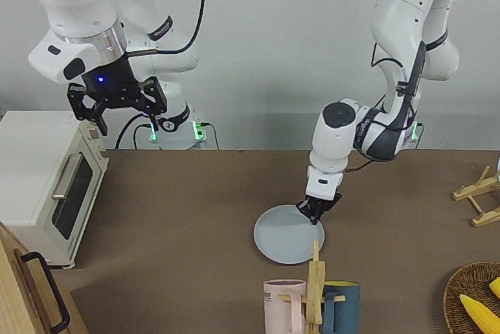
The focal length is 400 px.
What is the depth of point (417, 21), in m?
0.808
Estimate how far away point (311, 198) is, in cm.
97.9
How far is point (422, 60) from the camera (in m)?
0.825
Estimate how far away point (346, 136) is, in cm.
81.5
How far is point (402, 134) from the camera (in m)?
0.866
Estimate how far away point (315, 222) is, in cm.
107.8
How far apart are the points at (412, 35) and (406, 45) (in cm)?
2.0
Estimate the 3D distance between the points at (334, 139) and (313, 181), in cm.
11.5
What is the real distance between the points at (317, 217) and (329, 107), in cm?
33.6
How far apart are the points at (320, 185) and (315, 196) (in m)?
0.028
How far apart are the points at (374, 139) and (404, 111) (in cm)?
8.4
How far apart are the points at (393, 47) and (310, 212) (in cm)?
43.4
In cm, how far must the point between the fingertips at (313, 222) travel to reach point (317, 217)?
2.6
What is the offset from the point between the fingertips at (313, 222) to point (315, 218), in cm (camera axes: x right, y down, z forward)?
0.2, -0.9, -3.1
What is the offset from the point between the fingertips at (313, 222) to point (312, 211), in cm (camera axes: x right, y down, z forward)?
-0.6, -2.7, -4.5
